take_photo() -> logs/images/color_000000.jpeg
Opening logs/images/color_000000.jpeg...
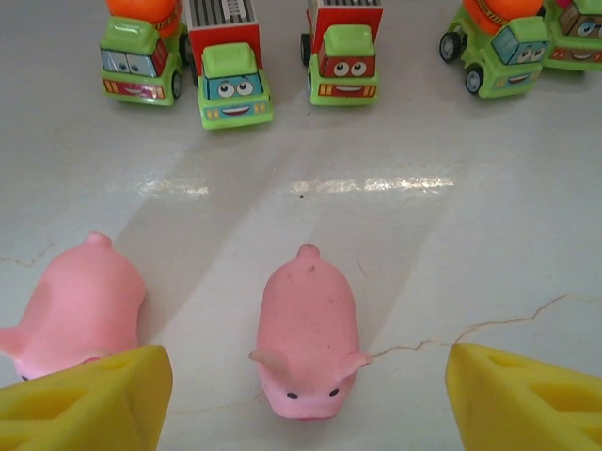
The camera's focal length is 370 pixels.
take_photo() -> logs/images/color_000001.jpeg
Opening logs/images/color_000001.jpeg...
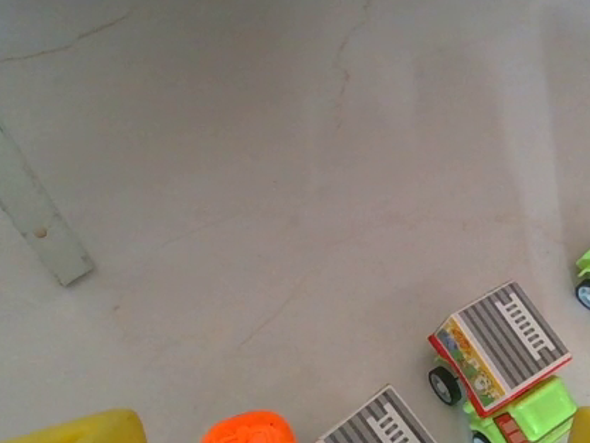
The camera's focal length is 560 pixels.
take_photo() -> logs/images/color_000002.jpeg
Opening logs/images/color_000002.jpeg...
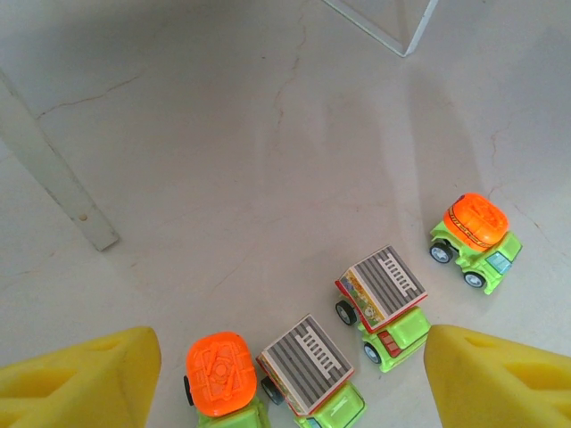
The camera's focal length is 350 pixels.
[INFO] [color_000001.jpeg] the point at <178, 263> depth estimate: 8 in.
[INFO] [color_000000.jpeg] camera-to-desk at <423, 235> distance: 6 in.
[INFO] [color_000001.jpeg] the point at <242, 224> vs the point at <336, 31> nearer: The point at <242, 224>.
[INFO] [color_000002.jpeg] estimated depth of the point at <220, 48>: 11 in.
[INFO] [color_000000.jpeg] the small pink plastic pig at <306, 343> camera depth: 4 in.
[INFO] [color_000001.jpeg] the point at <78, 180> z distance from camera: 9 in.
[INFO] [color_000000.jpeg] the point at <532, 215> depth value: 6 in.
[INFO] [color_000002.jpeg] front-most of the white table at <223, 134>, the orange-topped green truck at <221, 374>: The orange-topped green truck.
